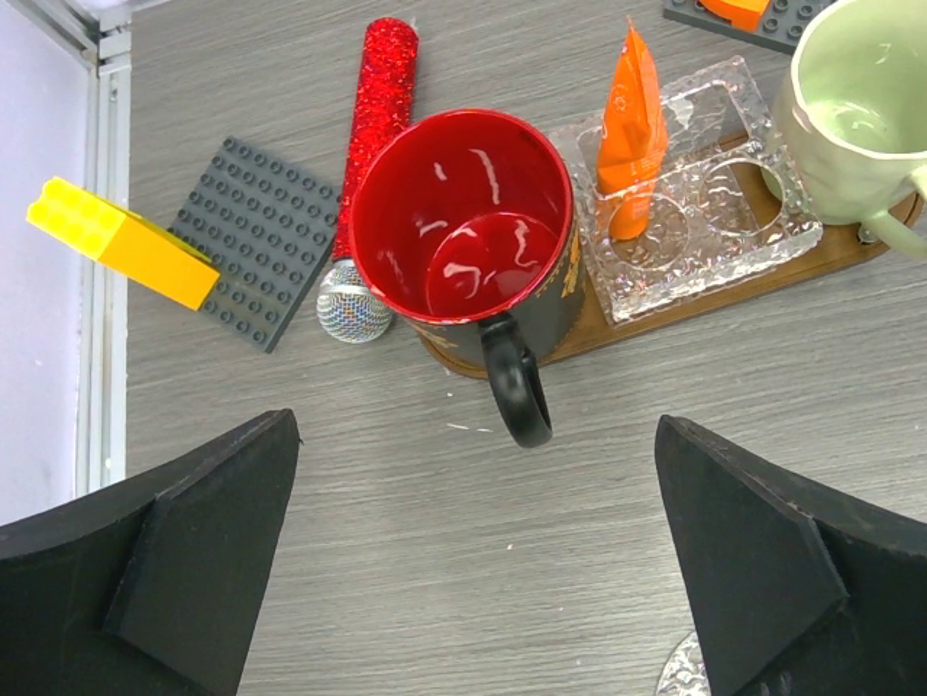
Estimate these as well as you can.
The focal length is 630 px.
Sideways adjustment for the brown tray at pixel (840,253)? Measure in centimetres. Answer in JSON. Use signs: + is right.
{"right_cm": 20.5}
In the left-right direction, how far is the green mug at pixel (892,93) from the fingers? Measure in centimetres. Answer in JSON. Count right as positive.
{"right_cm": 22.3}
From the fingertips, how far forward (along the gripper axis) is the red glitter microphone at pixel (355,318)? Measure in centimetres. Answer in JSON.
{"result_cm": 18.5}
Distance, please: fingertips to the red mug at pixel (461,216). Measure in centimetres. Answer in JSON.
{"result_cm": 24.7}
